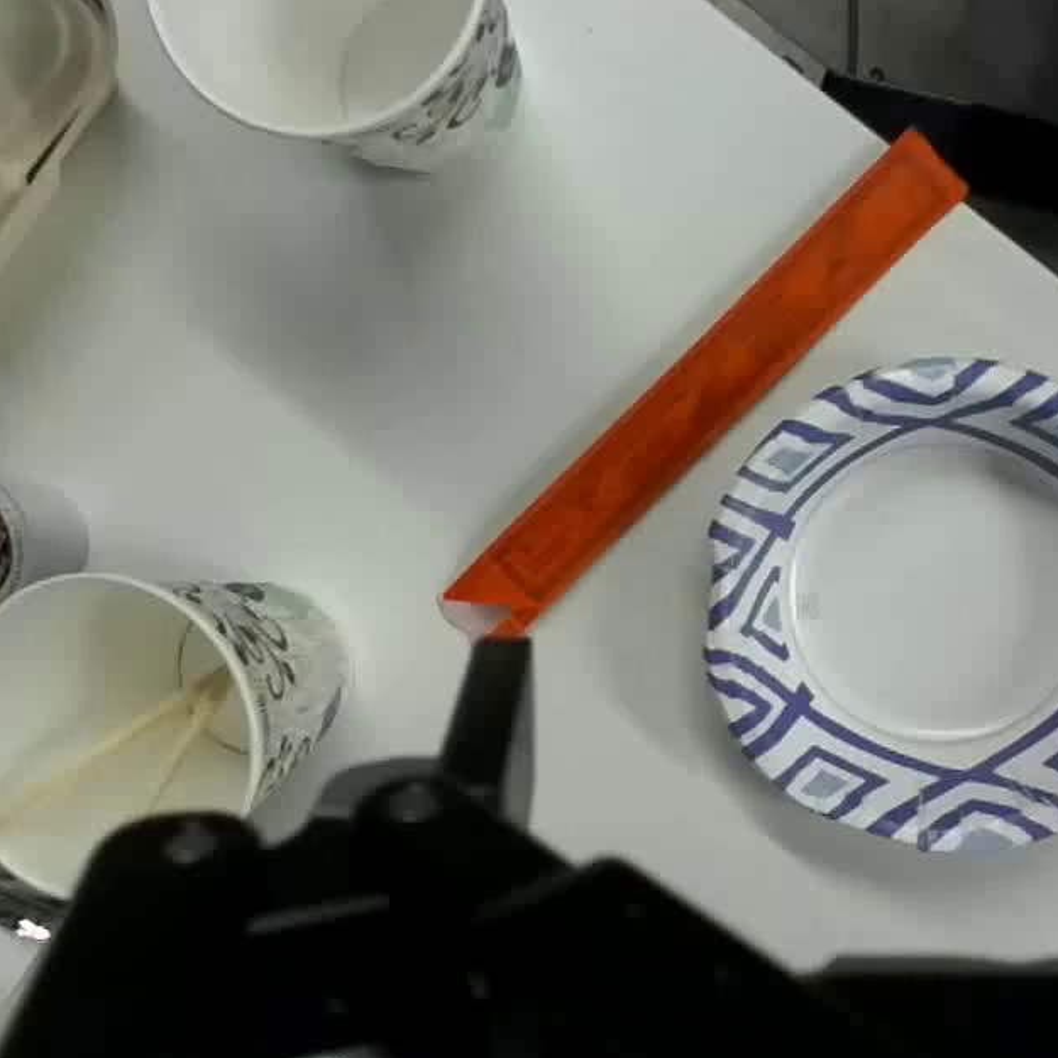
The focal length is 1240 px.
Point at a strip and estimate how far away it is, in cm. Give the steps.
Location: (713, 380)
Edges: (672, 362), (735, 426)
Apparent size = sqrt((735 - 672)**2 + (426 - 362)**2) = 90 px
Actual size ~ 3.0 cm
Distance from the camera = focal length * actual size / apparent size = 1240 * 3.0 / 90 = 41.3 cm
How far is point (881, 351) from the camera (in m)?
0.406
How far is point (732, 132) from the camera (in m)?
0.408
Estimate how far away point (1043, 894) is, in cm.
41.7
